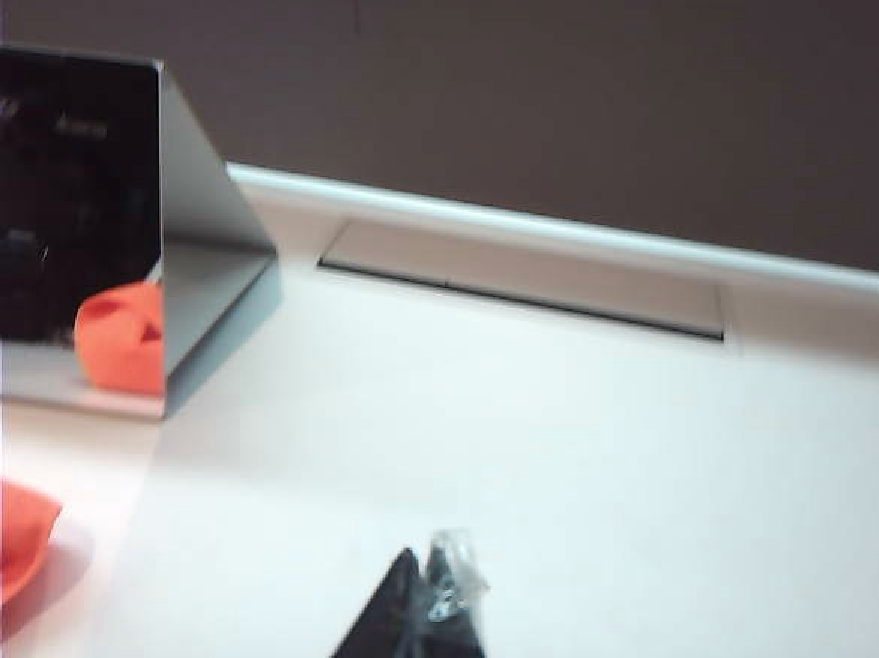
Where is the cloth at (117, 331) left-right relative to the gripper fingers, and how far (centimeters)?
That's 23.3 cm to the left.

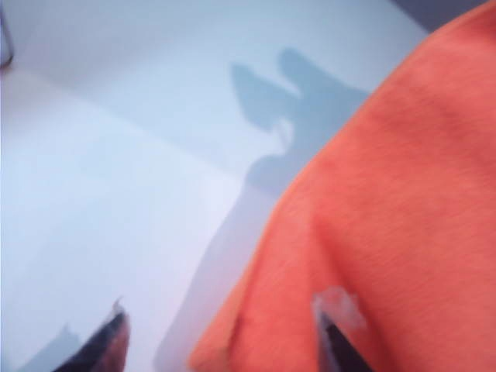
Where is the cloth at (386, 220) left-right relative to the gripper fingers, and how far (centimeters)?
That's 6.9 cm to the right.

